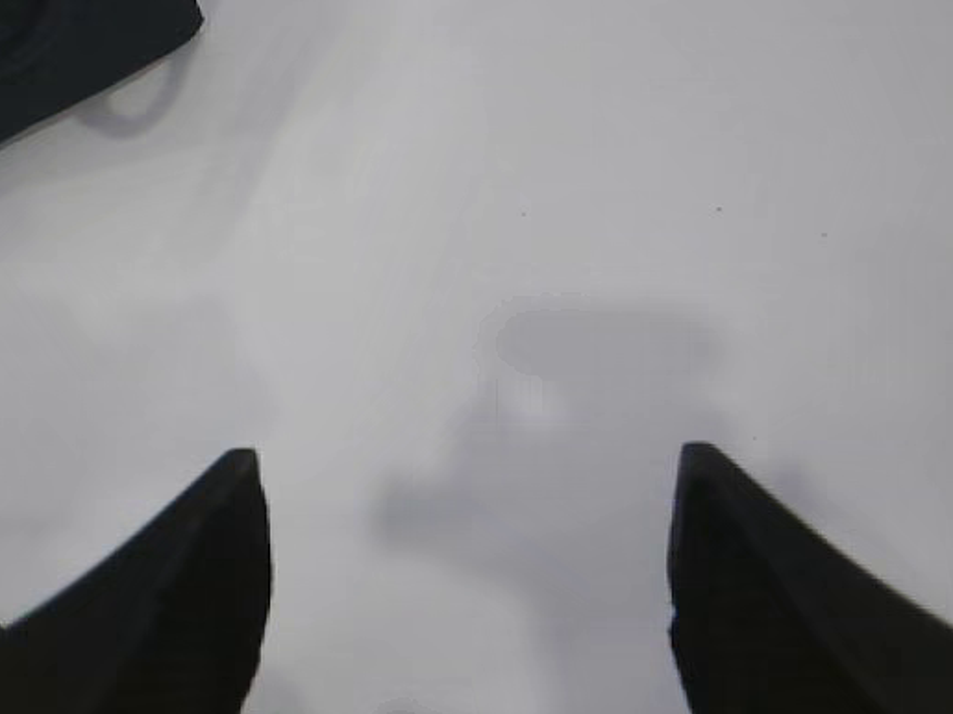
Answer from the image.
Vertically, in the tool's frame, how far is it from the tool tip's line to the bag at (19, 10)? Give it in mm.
up by 34

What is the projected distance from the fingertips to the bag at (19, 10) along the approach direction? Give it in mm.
284

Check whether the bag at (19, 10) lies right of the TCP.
no

